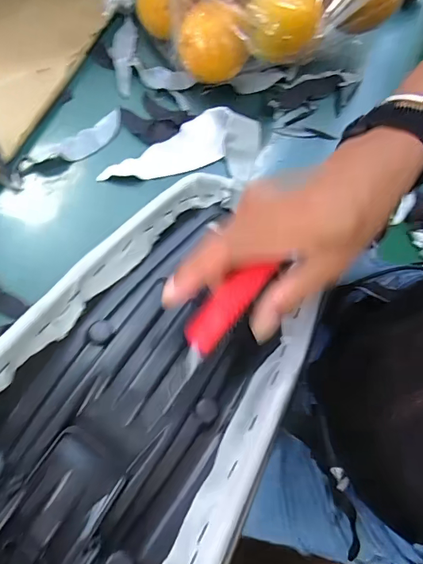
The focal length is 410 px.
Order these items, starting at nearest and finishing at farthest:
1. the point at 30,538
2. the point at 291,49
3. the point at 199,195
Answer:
the point at 30,538 → the point at 199,195 → the point at 291,49

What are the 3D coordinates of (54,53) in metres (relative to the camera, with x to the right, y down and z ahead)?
(-0.179, -0.255, 0.436)

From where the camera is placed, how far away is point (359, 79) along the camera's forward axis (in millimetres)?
462

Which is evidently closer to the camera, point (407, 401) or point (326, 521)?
point (407, 401)

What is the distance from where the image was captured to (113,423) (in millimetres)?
242

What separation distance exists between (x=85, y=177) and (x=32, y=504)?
0.282 metres

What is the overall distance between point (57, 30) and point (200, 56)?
6.83 inches

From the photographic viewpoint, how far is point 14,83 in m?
0.391

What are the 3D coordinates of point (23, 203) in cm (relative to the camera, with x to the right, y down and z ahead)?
(-18.0, -7.4, 36.2)

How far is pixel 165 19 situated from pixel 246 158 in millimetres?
163

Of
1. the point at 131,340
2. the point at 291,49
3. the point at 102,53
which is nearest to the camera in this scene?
the point at 131,340

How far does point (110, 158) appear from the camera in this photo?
0.391m

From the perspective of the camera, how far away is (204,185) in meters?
0.340

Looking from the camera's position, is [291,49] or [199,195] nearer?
[199,195]

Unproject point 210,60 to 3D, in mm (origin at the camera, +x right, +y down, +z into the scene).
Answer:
(-6, -210, 391)

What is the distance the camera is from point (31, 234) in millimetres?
358

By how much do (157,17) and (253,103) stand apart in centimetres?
13.2

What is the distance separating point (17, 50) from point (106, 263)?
12.67 inches

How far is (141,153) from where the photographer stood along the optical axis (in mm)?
396

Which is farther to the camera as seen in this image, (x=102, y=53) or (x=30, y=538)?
(x=102, y=53)

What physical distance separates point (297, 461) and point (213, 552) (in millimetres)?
271

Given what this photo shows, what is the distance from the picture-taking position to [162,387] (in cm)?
26.0

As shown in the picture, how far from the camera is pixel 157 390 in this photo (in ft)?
0.849
